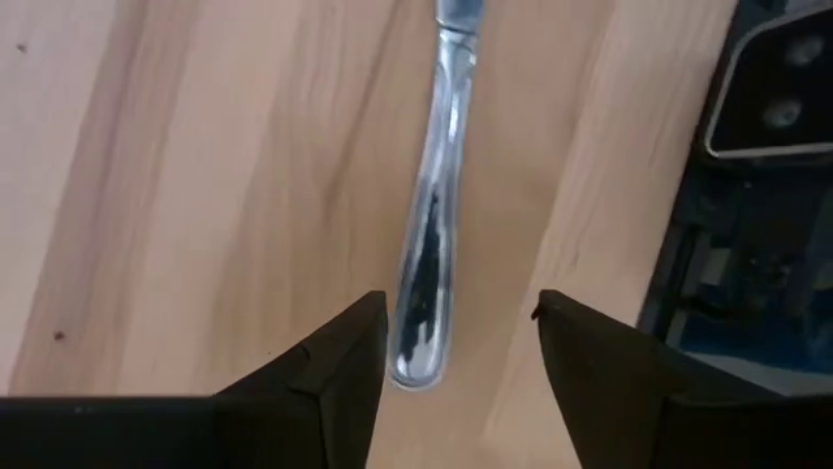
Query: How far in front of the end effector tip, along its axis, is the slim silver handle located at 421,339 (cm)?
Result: about 2 centimeters
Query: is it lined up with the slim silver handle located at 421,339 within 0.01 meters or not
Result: no
